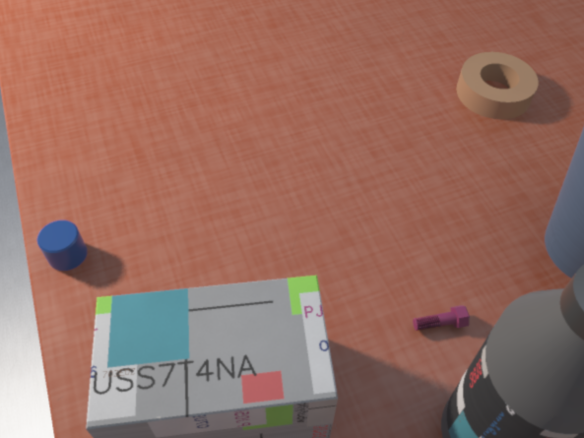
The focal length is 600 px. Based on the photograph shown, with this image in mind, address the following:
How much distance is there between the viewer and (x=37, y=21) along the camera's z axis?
1.825 feet

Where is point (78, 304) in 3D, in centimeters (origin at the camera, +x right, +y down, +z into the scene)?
(-13.5, 5.4, 38.6)

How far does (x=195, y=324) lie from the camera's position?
0.988 feet

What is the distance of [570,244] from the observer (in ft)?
1.25

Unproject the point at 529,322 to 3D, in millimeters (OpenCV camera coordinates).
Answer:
(95, 41, 240)

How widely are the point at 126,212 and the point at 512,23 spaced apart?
397mm

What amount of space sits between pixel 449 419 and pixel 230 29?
1.281ft

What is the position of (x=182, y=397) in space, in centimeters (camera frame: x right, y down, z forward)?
(-5.0, 8.2, 28.0)

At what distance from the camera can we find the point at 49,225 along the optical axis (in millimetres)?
392

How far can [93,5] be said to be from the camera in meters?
0.57

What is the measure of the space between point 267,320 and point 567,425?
0.463 ft

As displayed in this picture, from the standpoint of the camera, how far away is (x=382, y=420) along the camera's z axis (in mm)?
344

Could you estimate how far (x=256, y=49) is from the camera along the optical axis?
53.6 cm

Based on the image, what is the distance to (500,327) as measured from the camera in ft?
0.84

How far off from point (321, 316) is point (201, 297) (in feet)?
0.20

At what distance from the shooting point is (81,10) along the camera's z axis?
1.859 feet
